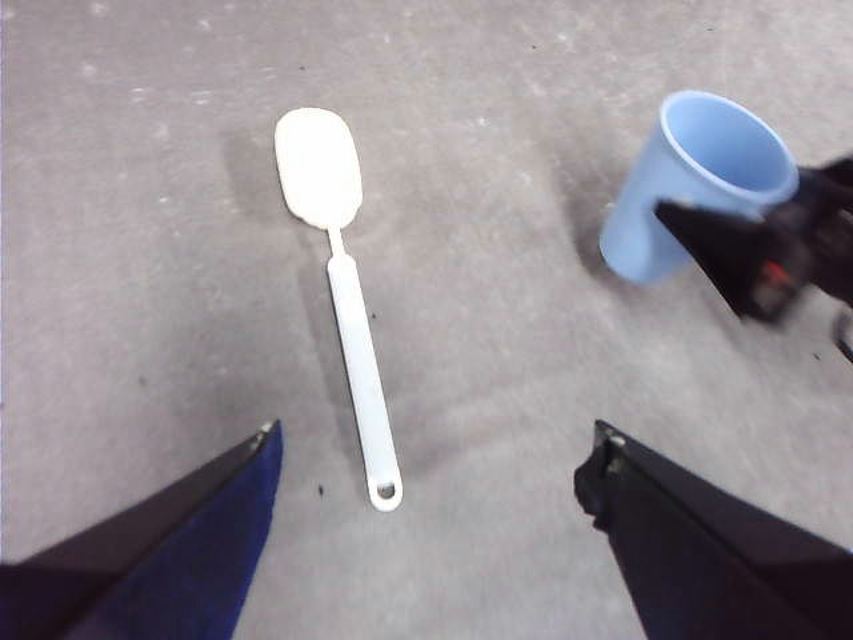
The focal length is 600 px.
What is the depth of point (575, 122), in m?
0.556
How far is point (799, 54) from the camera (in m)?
0.691
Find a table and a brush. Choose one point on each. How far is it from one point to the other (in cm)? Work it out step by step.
Table: at (507, 402), depth: about 40.3 cm
Brush: at (349, 322), depth: about 38.5 cm
Offset in the image plane: about 11.5 cm
Depth offset = 40.3 - 38.5 = 1.8 cm
Distance = sqrt(offset in the image plane^2 + depth offset^2) = sqrt(11.5^2 + 1.8^2) = 11.6 cm
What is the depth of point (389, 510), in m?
0.353
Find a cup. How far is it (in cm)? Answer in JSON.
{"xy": [693, 180], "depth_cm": 34.5}
